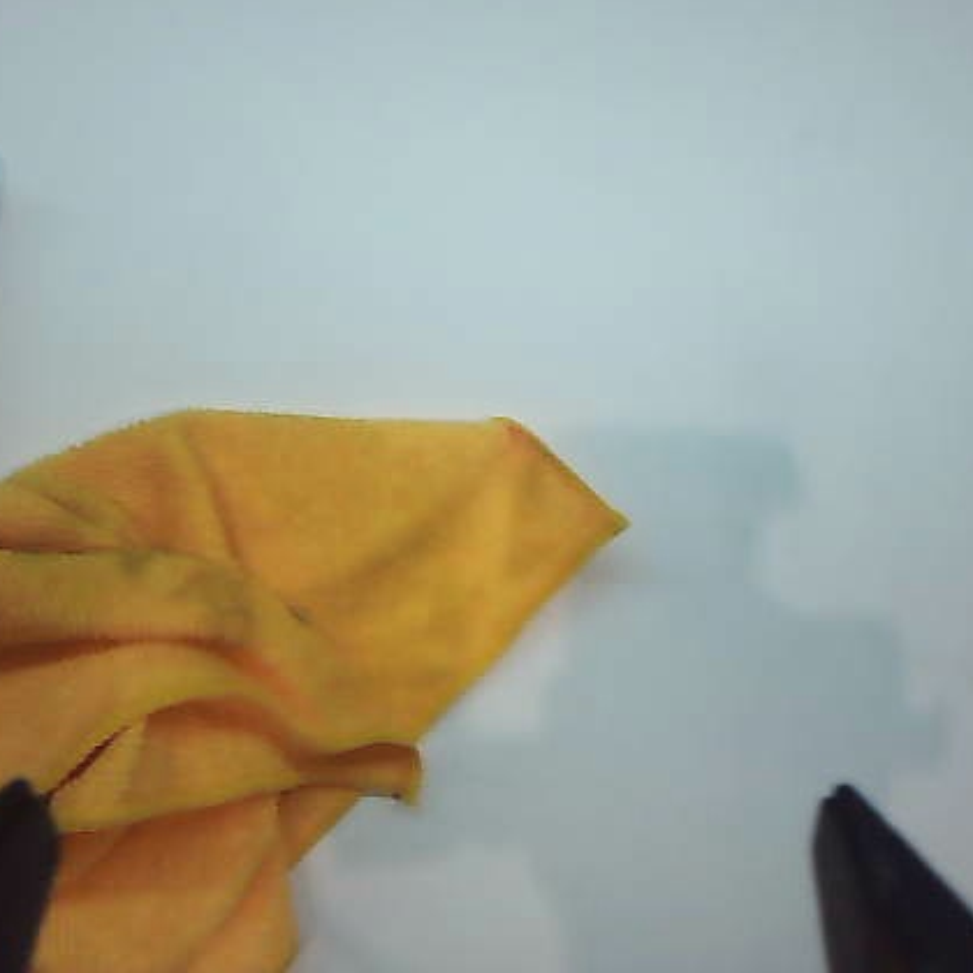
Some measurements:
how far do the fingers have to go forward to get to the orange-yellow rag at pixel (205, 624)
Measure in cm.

Roughly 13.0 centimetres.

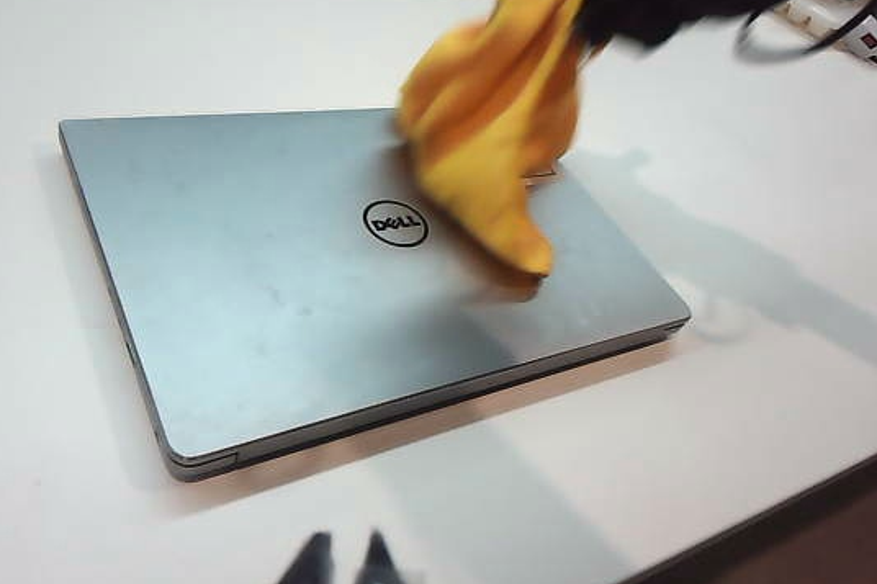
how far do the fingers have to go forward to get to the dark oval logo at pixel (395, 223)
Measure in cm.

Roughly 33.5 centimetres.

